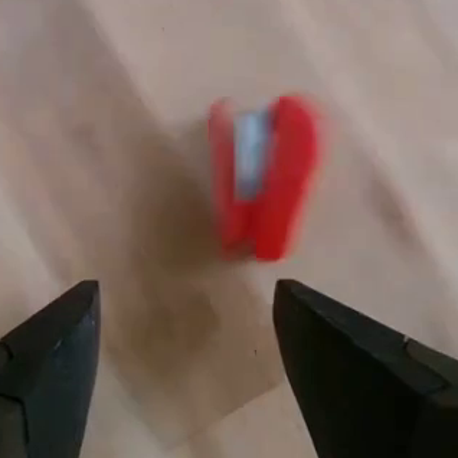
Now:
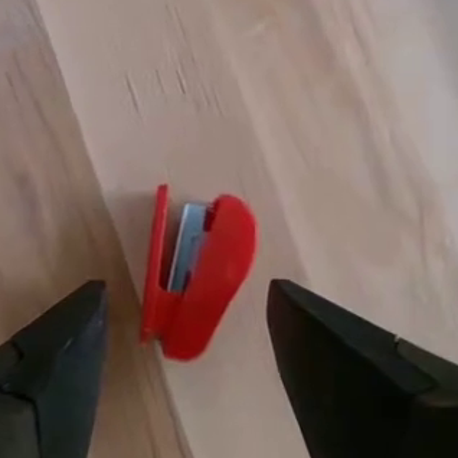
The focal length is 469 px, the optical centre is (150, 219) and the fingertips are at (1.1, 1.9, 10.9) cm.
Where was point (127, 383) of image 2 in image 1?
[219, 293]
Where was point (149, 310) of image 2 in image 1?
[224, 222]
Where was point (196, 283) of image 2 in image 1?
[268, 185]
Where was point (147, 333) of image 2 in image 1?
[228, 242]
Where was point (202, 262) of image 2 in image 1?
[271, 165]
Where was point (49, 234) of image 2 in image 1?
[117, 176]
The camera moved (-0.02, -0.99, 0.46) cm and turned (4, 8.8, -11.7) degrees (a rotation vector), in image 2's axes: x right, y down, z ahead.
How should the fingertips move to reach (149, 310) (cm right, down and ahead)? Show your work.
Match in image 1: (224, 222)
Lens distortion: small
With the camera's turn undone = (224, 222) rotated by (-4, -8.8, 11.7) degrees = (147, 262)
Shift in y = 262 - 310 = -48 px
Pixels from centre = 262 - 219 = 43 px
Depth = (focal length * move down - pixels from centre * move ahead) / shift = (469 * (-0.99) - 43 * 0.46) / (-48) = (-464.31 - 19.78) / (-48) = -484.09 / (-48) = 10.1 cm
Right of the camera = (x - centre x) * depth / focal length = (149 - 150) * 10.1 / 469 = 0.0 cm
Down from the camera = (y - centre y) * depth / focal length = (310 - 219) * 10.1 / 469 = 2.0 cm
From the fingertips = (right, down, depth) - fingertips = (0.0, 2.0, 10.1) - (1.1, 1.9, 10.9) = (-1.1, 0.1, -0.8) cm
Would closing now pinch that exact spot? yes
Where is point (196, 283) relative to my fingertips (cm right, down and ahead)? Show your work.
Match in image 1: (268, 185)
Lens distortion: small
With the camera's turn undone = (268, 185) rotated by (-4, -8.8, 11.7) degrees = (195, 235)
Shift in y = 235 - 283 = -48 px
Pixels from centre = 235 - 219 = 16 px
Depth = (focal length * move down - pixels from centre * move ahead) / shift = (469 * (-0.99) - 16 * 0.46) / (-48) = (-464.31 - 7.36) / (-48) = -471.67 / (-48) = 9.8 cm
Right of the camera = (x - centre x) * depth / focal length = (196 - 150) * 9.8 / 469 = 1.0 cm
Down from the camera = (y - centre y) * depth / focal length = (283 - 219) * 9.8 / 469 = 1.3 cm
From the fingertips = (right, down, depth) - fingertips = (1.0, 1.3, 9.8) - (1.1, 1.9, 10.9) = (-0.1, -0.6, -1.1) cm
Would closing now pinch that exact spot? yes
